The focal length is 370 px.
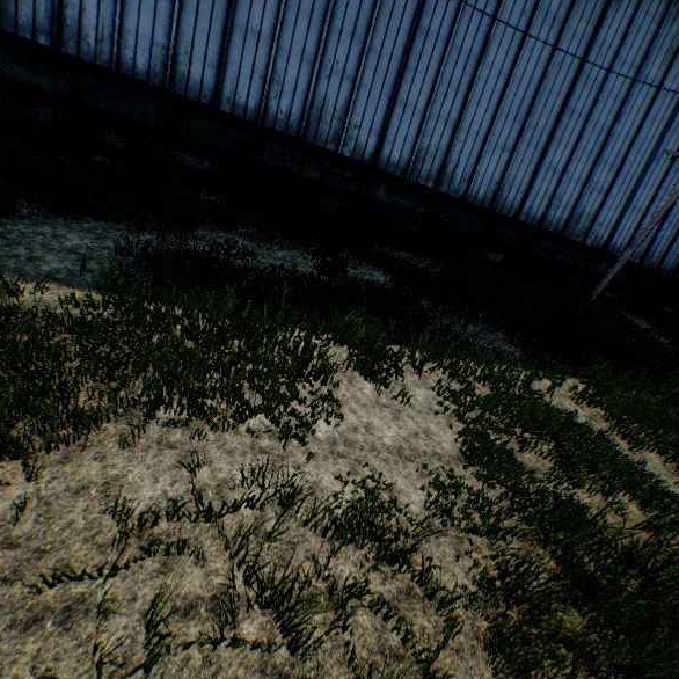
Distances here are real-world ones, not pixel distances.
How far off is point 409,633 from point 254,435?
8.06 feet

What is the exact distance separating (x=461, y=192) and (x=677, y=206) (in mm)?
12617

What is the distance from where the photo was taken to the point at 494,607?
3.72m

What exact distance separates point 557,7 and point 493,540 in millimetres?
18471

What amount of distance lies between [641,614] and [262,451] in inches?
174

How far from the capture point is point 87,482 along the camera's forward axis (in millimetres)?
3287

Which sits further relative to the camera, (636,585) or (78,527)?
(636,585)

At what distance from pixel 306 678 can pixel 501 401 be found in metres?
5.44

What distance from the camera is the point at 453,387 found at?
7.04 m

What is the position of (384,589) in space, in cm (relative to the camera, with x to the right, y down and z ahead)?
(41, 235, 347)

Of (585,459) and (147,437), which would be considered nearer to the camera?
(147,437)

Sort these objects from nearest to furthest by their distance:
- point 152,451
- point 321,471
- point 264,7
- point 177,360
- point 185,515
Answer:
point 185,515, point 152,451, point 321,471, point 177,360, point 264,7

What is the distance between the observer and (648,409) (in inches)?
349

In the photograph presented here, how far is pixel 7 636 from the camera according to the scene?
7.65 ft

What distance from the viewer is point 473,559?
13.4 ft

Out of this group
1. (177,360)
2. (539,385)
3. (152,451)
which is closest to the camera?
(152,451)

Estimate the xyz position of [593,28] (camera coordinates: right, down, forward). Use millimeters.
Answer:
(9739, -11943, 14653)

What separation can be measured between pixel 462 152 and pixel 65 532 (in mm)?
16608

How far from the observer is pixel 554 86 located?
1505cm

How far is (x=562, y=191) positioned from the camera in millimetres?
17020

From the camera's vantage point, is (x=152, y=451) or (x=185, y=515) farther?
(x=152, y=451)

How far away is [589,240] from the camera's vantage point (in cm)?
1853

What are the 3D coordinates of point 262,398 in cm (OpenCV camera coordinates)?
(-101, 77, 478)
